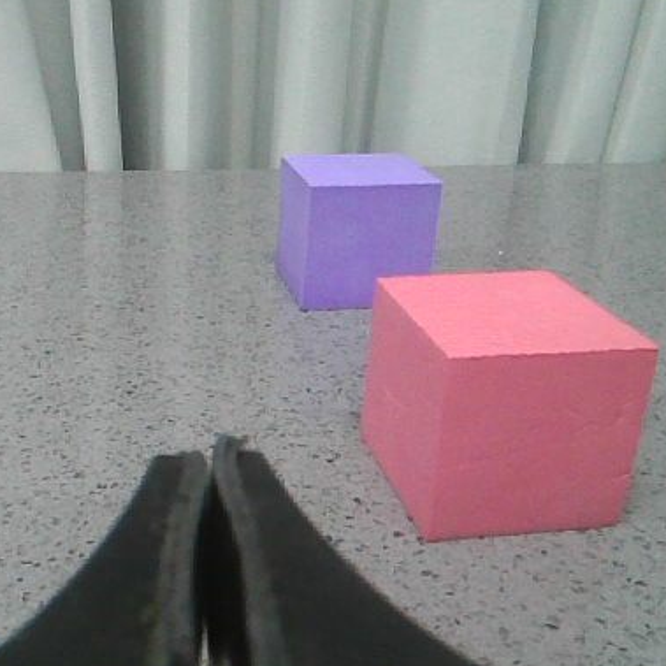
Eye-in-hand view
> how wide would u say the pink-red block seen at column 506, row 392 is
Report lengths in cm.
8.4 cm.
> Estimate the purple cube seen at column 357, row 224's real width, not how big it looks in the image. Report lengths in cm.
7.6 cm.
